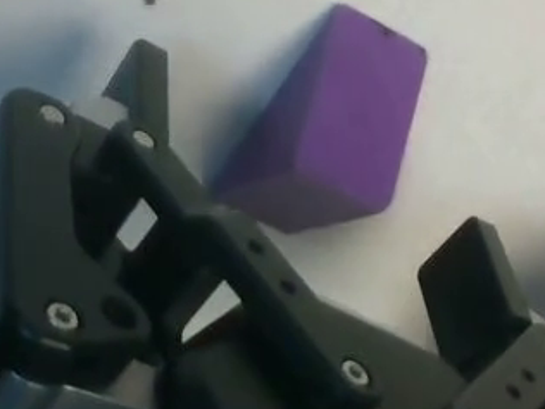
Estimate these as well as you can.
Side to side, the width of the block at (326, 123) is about 3 cm.
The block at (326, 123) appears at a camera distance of 23 cm.
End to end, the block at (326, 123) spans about 5 cm.
